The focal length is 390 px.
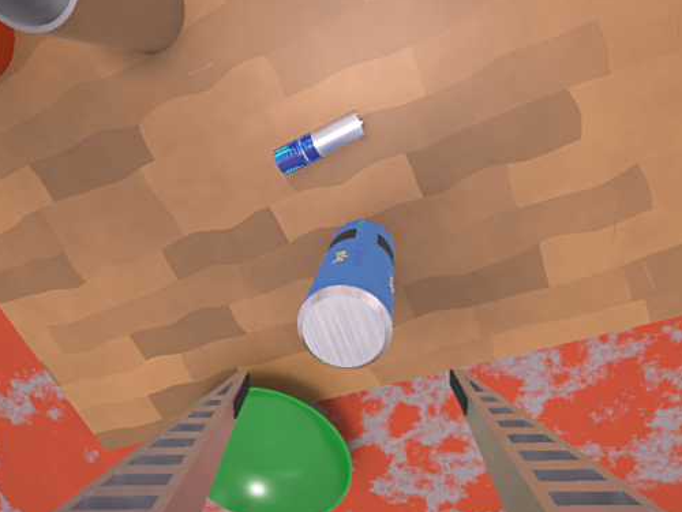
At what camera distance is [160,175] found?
0.34 m

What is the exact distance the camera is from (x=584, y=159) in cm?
28.9

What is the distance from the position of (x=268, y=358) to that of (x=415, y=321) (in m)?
0.15

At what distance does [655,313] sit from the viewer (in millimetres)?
324

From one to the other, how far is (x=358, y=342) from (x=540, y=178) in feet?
0.64

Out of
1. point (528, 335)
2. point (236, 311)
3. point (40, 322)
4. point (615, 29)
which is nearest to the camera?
point (615, 29)

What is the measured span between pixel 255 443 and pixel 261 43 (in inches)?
15.36

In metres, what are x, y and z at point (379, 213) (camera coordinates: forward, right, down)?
(0.324, 0.032, -0.035)

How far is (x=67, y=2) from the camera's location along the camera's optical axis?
0.26 metres

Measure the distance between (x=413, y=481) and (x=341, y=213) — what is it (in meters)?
0.31

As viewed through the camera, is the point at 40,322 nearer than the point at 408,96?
No

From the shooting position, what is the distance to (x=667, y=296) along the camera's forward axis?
318 mm

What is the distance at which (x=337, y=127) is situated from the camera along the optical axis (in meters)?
0.28

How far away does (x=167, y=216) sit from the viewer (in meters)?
0.35

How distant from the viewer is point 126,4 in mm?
230

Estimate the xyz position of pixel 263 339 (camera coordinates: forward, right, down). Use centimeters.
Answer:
(38.5, -7.5, 8.1)

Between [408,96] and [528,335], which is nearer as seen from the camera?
[408,96]

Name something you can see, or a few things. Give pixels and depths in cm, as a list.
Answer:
- battery (319, 142): 28.9 cm
- bowl (281, 460): 43.6 cm
- can (351, 298): 20.5 cm
